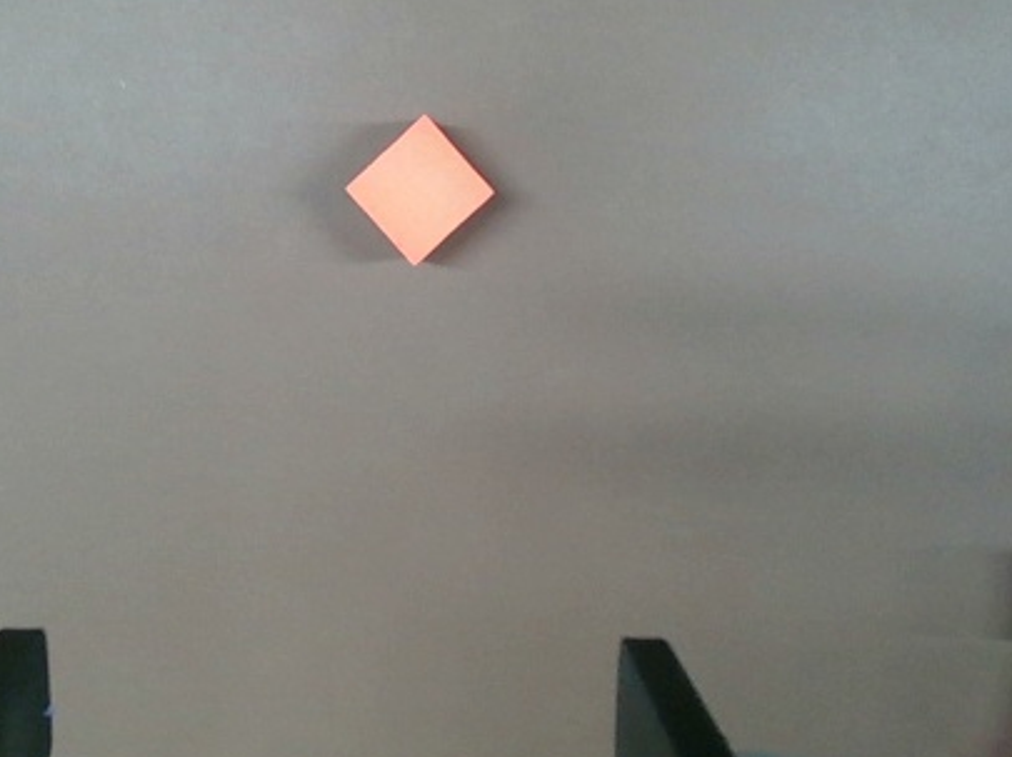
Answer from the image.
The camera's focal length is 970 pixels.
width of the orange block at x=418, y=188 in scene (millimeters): 59
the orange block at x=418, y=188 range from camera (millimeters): 549
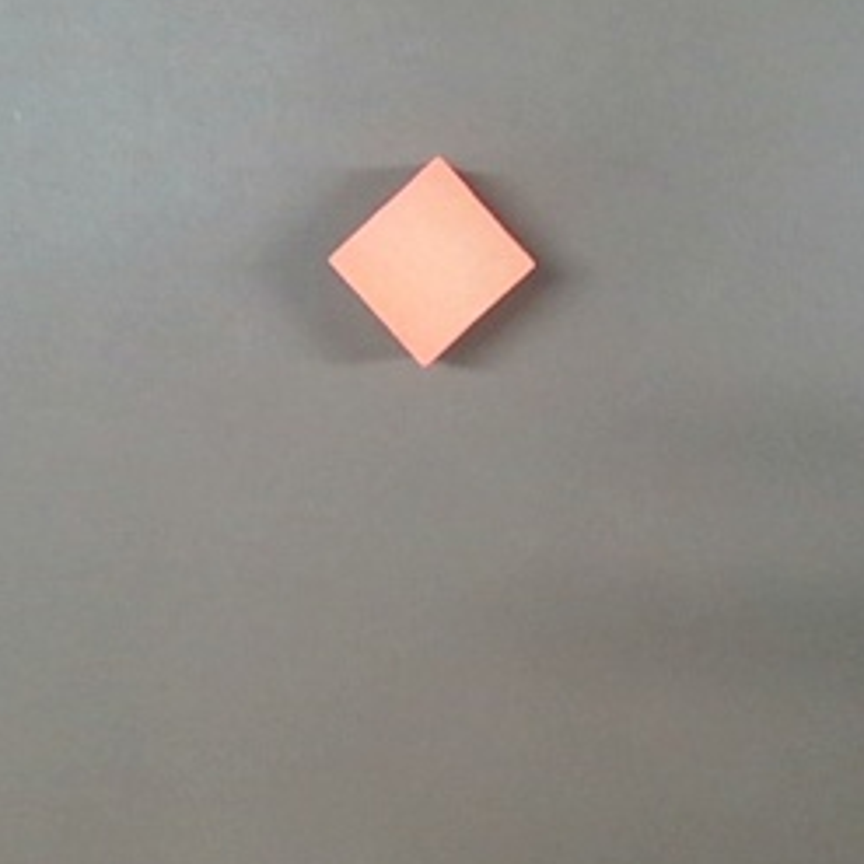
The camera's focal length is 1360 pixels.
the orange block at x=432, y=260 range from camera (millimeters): 551
